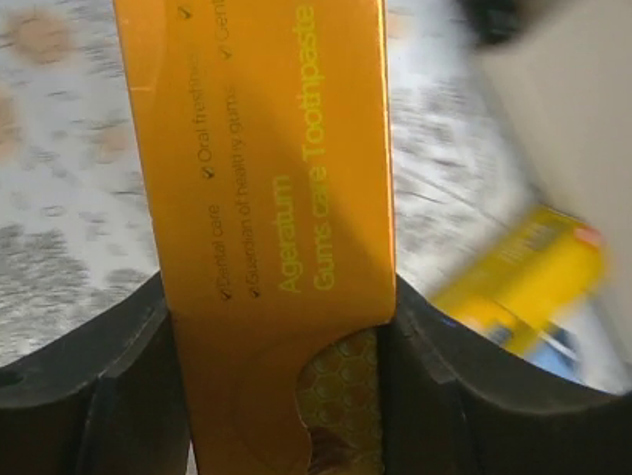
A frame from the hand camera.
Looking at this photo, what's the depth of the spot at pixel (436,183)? 30.3 cm
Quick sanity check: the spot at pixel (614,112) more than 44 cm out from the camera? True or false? False
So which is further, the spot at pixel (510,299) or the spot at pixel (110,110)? The spot at pixel (510,299)
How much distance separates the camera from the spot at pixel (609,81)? 29.7 cm
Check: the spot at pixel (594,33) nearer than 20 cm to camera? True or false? False
